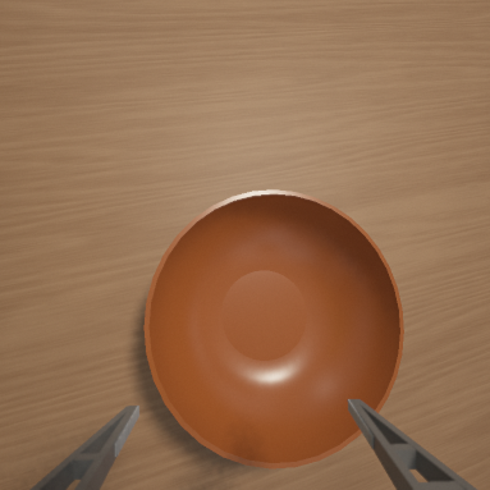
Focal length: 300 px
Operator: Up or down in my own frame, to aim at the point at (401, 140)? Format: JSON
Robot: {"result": "up"}
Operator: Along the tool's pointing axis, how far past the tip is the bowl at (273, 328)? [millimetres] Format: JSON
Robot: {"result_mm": 129}
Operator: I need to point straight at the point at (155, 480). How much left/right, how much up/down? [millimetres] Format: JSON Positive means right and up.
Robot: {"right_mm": -62, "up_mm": -109}
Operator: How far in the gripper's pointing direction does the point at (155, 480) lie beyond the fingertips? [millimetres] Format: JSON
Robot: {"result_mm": 94}
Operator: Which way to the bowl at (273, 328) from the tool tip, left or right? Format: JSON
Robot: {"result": "right"}
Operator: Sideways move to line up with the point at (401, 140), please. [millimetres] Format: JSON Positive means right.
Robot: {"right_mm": 165}
